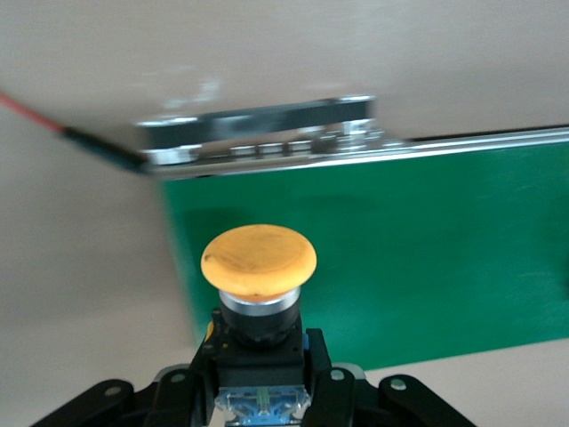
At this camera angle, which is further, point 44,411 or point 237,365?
point 44,411

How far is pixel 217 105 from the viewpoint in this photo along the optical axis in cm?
21.9

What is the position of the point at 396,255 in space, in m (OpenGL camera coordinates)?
(0.063, -0.022, -0.200)

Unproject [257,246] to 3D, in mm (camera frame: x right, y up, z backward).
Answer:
(-10, -10, -119)

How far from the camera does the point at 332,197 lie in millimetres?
179

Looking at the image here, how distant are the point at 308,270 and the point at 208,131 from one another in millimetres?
90

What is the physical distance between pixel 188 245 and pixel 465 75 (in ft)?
0.70

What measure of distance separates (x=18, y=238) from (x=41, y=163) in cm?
6.0

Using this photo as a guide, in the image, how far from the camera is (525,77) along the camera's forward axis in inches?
9.44

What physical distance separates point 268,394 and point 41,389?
10.76 inches

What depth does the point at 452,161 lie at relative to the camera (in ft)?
0.59

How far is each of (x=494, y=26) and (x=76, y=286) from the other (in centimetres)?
34.5

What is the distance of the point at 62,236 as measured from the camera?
240 mm

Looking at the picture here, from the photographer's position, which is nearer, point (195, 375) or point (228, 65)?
point (195, 375)

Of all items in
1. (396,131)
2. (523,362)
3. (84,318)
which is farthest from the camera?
(523,362)

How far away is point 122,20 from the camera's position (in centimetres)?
19.3

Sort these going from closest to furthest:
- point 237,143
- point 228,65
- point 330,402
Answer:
point 330,402, point 237,143, point 228,65

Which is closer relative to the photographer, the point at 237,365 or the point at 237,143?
the point at 237,365

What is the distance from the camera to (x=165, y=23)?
0.646 ft

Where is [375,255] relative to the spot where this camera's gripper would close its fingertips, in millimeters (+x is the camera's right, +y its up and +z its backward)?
(61, 40, -33)

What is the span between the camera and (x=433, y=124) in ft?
0.80

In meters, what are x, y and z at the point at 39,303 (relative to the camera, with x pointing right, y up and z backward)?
(-0.188, -0.066, -0.259)

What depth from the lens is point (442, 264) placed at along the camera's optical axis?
0.21m

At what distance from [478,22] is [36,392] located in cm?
44.2

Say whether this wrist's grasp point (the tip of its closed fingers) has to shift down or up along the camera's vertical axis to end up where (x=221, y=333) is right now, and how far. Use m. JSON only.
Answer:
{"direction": "up", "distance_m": 0.018}

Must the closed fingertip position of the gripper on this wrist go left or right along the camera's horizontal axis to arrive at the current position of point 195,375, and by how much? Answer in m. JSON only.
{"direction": "left", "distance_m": 0.021}

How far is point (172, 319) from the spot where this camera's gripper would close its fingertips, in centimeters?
14.6
